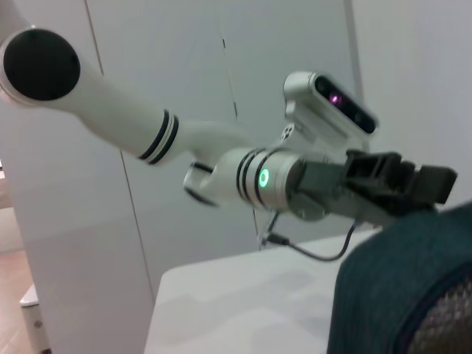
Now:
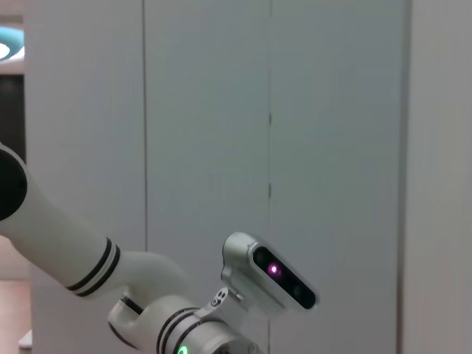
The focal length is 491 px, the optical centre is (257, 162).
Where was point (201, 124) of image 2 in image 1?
[157, 53]
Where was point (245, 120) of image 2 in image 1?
[200, 42]
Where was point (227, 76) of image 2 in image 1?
[174, 1]
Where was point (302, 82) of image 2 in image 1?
out of view
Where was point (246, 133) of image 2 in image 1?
[204, 54]
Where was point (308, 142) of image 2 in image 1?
[265, 54]
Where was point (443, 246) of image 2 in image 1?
[401, 121]
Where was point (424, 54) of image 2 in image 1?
out of view
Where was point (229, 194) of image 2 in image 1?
[198, 117]
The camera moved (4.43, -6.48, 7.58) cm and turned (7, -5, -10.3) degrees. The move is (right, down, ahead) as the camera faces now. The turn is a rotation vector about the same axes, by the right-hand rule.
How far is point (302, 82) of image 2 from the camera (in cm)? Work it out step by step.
Match in image 1: out of view, so can't triangulate
Estimated depth ≈ 135.3 cm
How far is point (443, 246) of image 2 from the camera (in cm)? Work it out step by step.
Match in image 1: (401, 121)
Lens distortion: small
With the camera's turn undone = (401, 121) rotated by (-7, 5, 10.3) degrees = (449, 212)
Parallax in y = 212 - 246 = -34 px
Pixels from centre = 212 - 162 = 50 px
Depth = (focal length · move down - pixels from centre · move ahead) / parallax = (491 · (-6.48) - 50 · 7.58) / (-34) = (-3181.68 - 379) / (-34) = -3560.68 / (-34) = 104.7 cm
